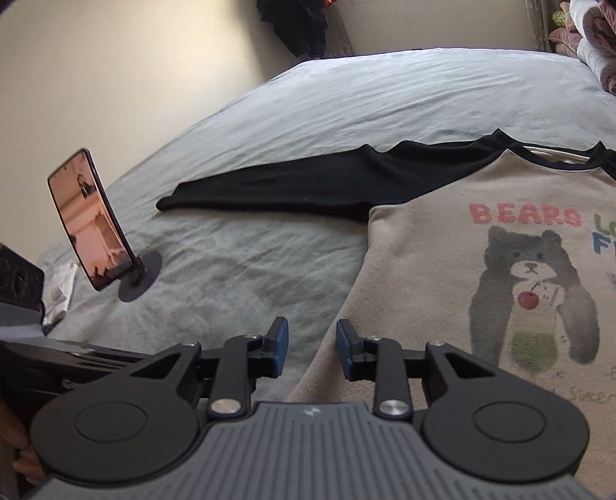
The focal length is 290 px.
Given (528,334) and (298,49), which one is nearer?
(528,334)

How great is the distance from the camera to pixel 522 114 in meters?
0.32

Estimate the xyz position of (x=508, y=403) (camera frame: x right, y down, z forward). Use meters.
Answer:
(0.045, 0.034, 0.048)

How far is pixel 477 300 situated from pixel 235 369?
152 mm

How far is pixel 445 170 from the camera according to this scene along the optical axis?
266 mm

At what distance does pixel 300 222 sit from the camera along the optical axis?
0.940 ft

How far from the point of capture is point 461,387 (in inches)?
2.28

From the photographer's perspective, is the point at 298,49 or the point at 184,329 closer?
the point at 184,329

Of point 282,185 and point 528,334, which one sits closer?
point 528,334

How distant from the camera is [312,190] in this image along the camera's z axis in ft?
1.05

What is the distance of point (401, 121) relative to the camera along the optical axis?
15.94 inches

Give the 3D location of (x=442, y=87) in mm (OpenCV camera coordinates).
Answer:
(283, -364, 492)

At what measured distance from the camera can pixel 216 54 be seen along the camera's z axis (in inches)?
62.91

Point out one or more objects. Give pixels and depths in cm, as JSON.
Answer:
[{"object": "bed", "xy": [347, 100], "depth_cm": 58.3}]

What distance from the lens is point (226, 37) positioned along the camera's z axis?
1596 mm

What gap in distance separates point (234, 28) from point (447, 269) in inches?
92.90

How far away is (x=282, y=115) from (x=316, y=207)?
47.2 cm

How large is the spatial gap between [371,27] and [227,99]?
4.486 feet
